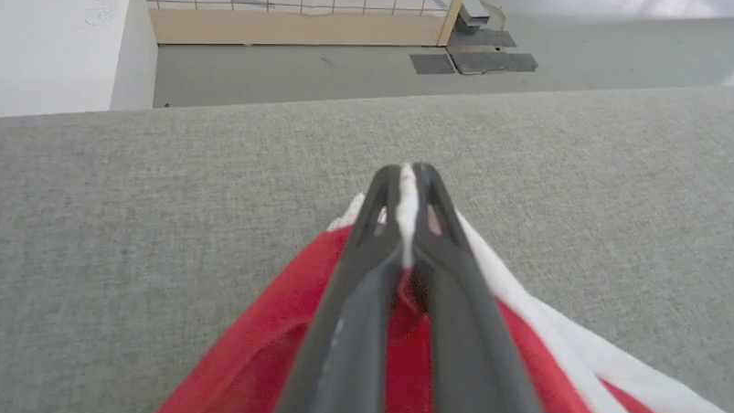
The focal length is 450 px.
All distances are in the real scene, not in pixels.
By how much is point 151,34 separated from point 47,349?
2.032 ft

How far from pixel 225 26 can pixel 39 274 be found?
1.989 feet

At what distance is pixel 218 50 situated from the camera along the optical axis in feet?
2.231

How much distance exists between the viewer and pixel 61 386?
120mm

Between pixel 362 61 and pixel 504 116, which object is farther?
pixel 362 61

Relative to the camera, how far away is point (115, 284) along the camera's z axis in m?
0.136

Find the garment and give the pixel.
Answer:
(237, 401)

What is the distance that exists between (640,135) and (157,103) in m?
0.597

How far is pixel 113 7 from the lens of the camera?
1.618 ft

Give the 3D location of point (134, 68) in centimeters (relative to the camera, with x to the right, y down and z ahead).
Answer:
(-27.6, -16.4, 52.4)

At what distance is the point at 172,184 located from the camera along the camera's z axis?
159mm

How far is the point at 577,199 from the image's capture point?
0.183 meters

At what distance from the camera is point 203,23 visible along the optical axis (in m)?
0.640

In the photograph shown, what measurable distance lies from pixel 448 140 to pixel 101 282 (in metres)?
0.136

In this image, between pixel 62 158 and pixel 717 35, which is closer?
pixel 62 158

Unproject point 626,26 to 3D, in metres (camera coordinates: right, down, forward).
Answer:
(0.569, -0.395, 0.916)

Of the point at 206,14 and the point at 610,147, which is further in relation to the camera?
the point at 206,14

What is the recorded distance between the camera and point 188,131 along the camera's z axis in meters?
0.176
